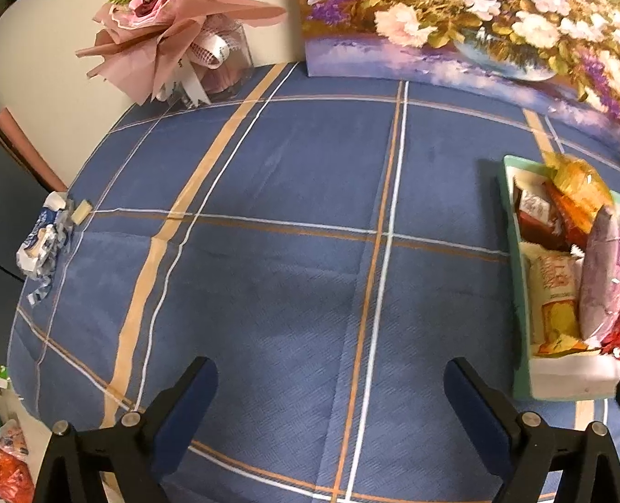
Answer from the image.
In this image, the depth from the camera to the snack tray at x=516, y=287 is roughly 0.182 metres.
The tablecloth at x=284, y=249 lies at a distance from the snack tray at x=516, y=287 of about 0.202 metres.
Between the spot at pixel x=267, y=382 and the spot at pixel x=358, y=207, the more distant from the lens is the spot at pixel x=358, y=207.
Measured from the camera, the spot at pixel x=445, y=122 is 0.305 metres away.
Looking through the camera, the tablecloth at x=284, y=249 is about 0.250 metres away.
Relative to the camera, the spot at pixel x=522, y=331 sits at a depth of 0.157 metres.
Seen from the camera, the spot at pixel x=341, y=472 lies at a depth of 0.153 metres.
